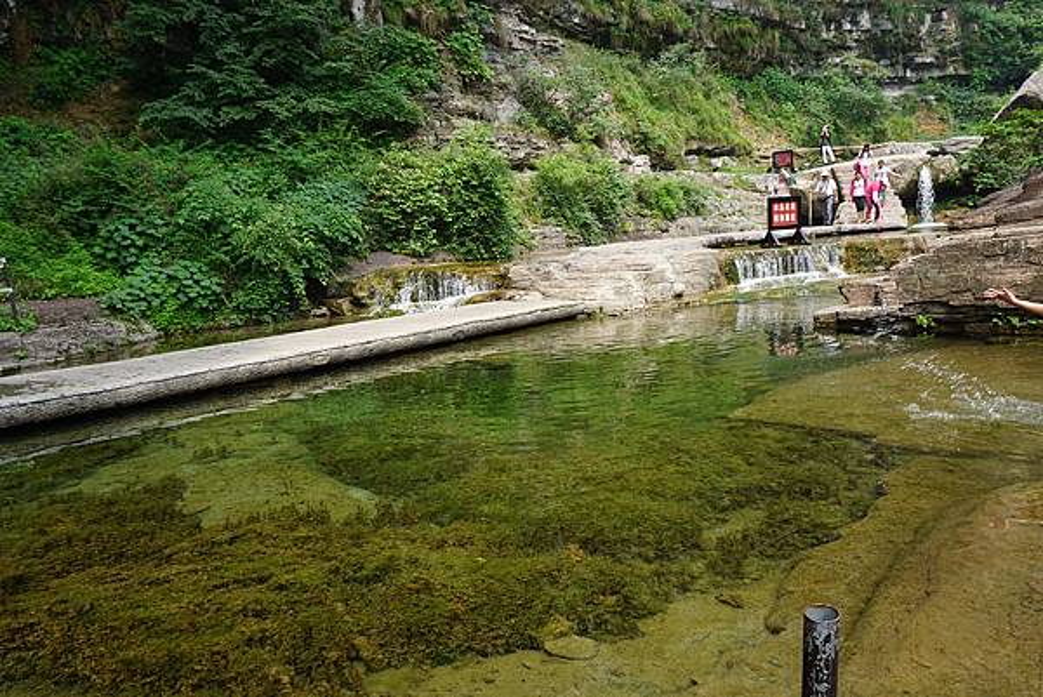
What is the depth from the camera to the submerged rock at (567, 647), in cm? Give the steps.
Opposite edges: (542, 647), (600, 647)
Real size parallel to the image plane ≈ 21.1 cm
Size in pixels = 600 − 542 = 58 px
Focal length ≈ 710 px
Distance from the camera = focal length × real size ÷ size in pixels = 710 × 21.1 ÷ 58 = 258.3 cm
